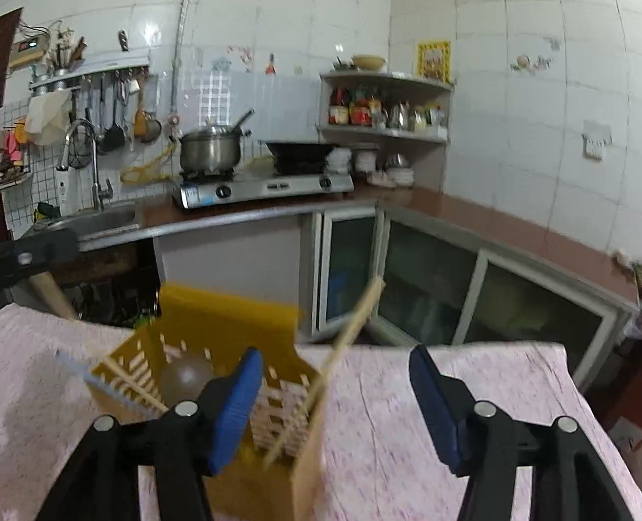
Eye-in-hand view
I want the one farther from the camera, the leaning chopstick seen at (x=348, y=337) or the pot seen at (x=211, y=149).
the pot

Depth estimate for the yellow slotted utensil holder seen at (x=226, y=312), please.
roughly 0.18 meters

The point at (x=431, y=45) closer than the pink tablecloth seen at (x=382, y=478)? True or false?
false

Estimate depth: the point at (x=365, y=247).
roughly 1.35 meters

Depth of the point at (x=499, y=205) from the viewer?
roughly 1.34 meters

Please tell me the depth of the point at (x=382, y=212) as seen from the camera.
roughly 1.28 meters

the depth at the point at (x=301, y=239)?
roughly 1.22 meters

